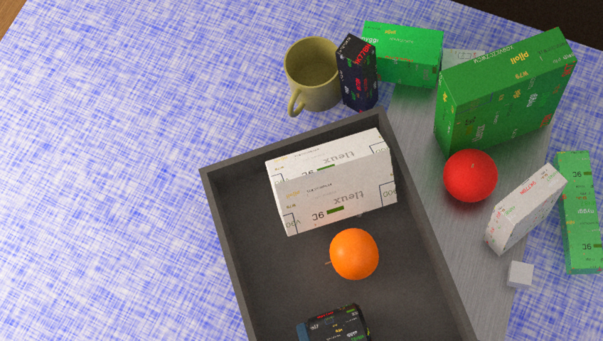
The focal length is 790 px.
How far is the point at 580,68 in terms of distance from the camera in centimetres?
127.4

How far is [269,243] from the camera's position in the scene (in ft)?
4.03

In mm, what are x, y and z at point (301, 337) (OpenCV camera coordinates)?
(-1, 234, 1097)

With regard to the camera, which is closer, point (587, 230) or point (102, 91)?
point (587, 230)

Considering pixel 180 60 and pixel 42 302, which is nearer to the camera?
pixel 42 302

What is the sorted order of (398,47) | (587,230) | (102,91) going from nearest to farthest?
(587,230)
(398,47)
(102,91)

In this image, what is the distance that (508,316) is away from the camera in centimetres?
115.0

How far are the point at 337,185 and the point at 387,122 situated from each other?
0.14 meters

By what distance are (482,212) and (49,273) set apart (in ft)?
2.27

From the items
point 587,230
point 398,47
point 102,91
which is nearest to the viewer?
point 587,230

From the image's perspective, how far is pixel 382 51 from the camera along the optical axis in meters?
1.23

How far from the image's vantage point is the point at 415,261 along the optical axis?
1191 mm

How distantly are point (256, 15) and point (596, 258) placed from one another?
690 millimetres

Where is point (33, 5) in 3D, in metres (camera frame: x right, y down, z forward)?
(-0.491, -0.303, 1.443)

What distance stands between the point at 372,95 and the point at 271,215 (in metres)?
0.25

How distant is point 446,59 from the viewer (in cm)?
127.3

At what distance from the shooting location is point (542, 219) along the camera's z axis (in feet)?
3.87

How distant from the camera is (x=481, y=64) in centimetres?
105.9

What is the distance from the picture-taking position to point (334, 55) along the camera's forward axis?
1.27m

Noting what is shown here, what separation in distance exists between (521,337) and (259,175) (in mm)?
471

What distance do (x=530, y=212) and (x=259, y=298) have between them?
425mm

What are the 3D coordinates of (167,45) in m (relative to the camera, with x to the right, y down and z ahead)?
(-0.235, -0.219, 1.380)
